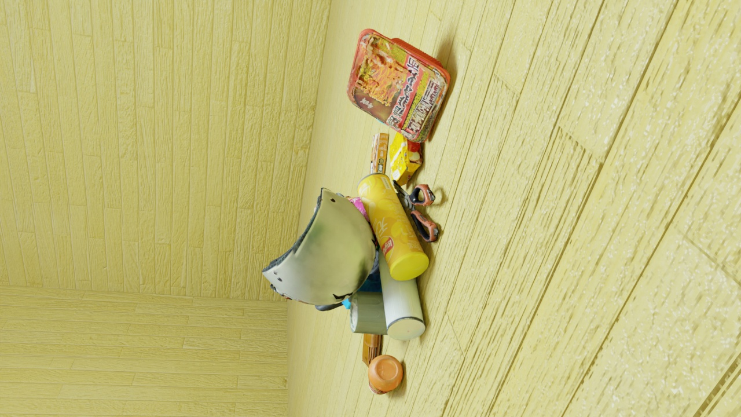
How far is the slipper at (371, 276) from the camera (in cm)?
129.0
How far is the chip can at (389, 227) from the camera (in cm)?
97.8
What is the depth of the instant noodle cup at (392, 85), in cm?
96.6
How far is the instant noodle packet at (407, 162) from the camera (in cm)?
106.6
